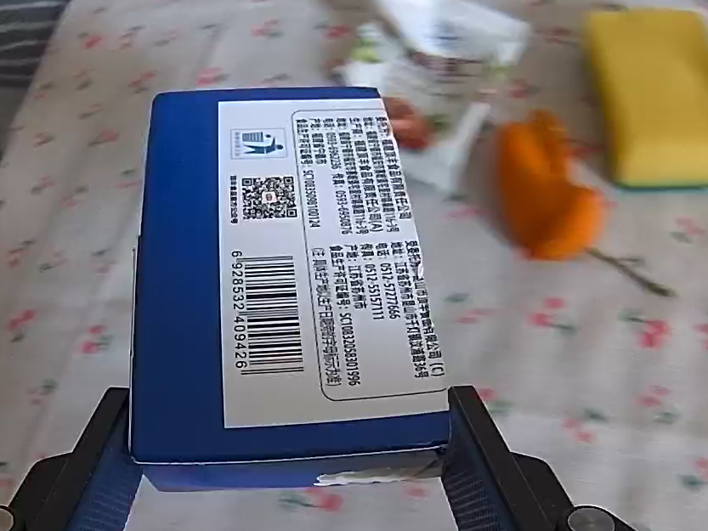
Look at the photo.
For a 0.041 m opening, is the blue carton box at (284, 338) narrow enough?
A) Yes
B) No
B

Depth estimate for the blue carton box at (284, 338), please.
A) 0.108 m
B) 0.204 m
A

